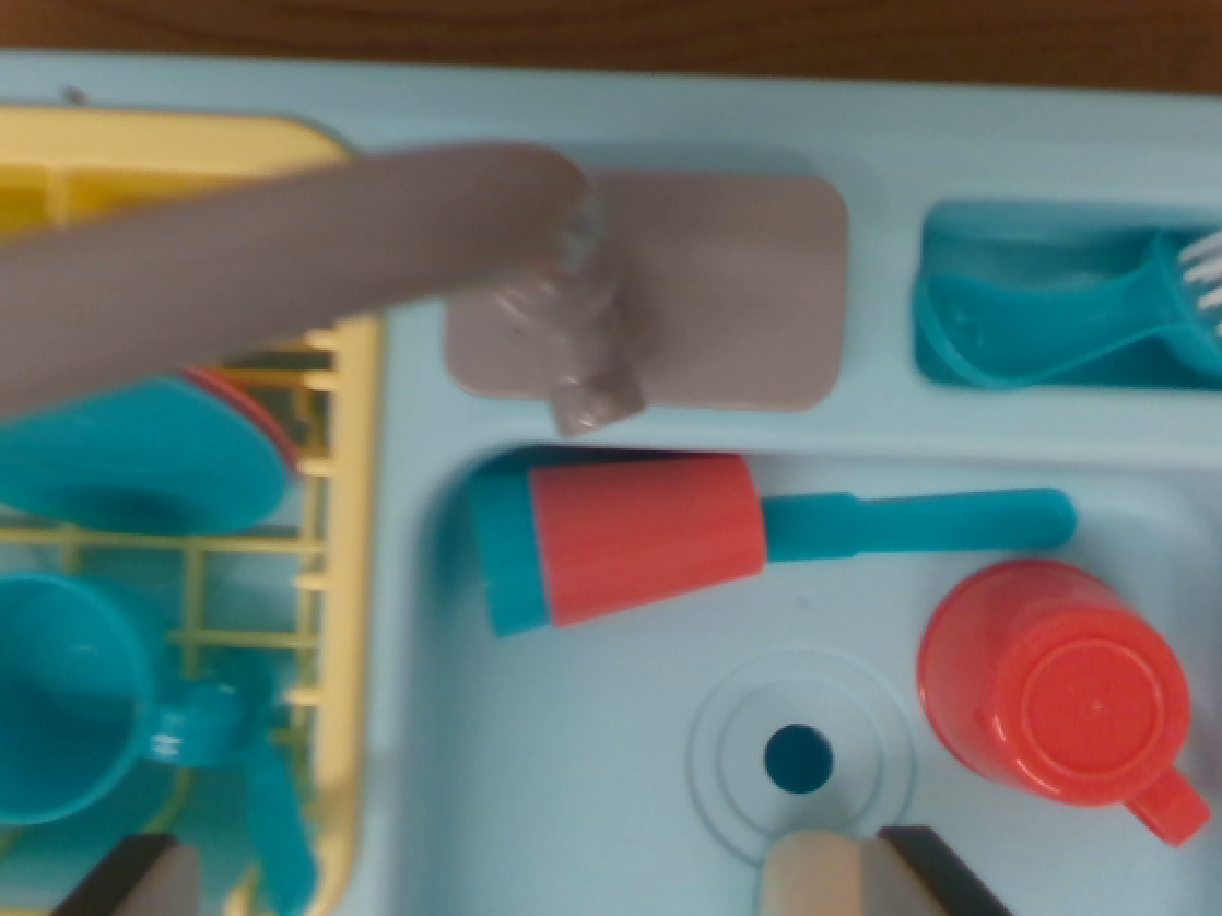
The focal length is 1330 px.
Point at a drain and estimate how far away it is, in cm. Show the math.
Pixel: (799, 755)
Edge pixels: (692, 776), (904, 721)
Span in pixels = sqrt((904 - 692)^2 + (776 - 721)^2) = 219 px
Real span ≈ 5.7 cm
Distance from the camera = focal length * real span / span in pixels = 1330 * 5.7 / 219 = 34.6 cm
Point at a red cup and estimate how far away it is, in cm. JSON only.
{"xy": [1054, 691], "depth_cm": 30.7}
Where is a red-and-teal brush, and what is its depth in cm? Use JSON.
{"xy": [624, 541], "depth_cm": 31.8}
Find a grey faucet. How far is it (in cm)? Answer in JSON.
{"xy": [195, 283], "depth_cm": 13.3}
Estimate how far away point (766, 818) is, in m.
0.355
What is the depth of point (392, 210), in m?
0.145
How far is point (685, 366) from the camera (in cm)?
27.5
